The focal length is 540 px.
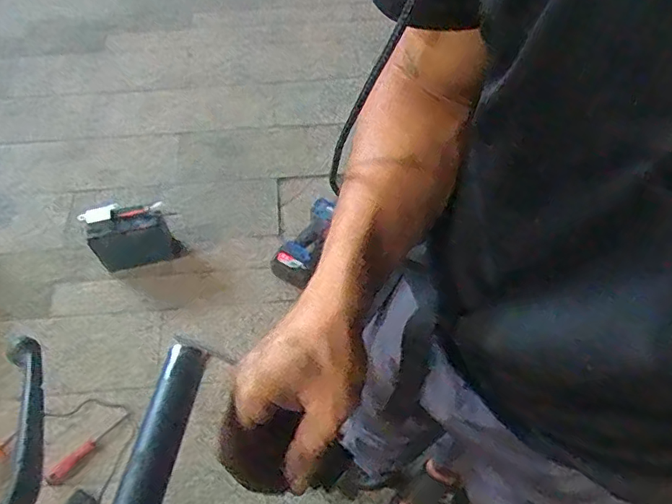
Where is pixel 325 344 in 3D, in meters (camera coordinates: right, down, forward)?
(-0.006, 0.054, 0.320)

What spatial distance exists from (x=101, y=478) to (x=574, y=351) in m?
1.070

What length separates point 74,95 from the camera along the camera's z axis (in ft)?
5.151

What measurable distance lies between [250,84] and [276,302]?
74.1 cm

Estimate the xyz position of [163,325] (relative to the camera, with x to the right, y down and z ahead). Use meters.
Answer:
(-0.406, 0.172, 1.272)

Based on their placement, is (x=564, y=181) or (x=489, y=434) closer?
(x=564, y=181)

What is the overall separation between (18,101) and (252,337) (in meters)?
0.933

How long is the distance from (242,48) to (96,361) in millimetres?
1108

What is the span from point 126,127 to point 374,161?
1.368m

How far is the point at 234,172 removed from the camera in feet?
4.985

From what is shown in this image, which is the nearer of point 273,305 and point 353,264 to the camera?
point 353,264

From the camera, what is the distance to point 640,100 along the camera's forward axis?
21.5 centimetres

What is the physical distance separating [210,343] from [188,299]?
4.69 inches

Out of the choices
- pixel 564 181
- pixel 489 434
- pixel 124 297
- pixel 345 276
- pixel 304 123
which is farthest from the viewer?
pixel 304 123

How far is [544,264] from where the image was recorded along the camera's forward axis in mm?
311

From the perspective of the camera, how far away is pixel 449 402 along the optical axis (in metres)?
0.540

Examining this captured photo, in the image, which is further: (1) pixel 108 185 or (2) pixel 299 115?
(2) pixel 299 115

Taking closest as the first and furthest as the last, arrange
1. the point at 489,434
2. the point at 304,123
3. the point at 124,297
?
the point at 489,434 < the point at 124,297 < the point at 304,123

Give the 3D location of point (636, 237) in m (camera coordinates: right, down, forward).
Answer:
(0.134, -0.007, 0.245)

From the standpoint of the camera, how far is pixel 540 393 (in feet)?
1.261

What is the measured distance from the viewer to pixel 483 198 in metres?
0.331

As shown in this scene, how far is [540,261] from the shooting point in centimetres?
31.2

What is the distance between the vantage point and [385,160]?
380 millimetres
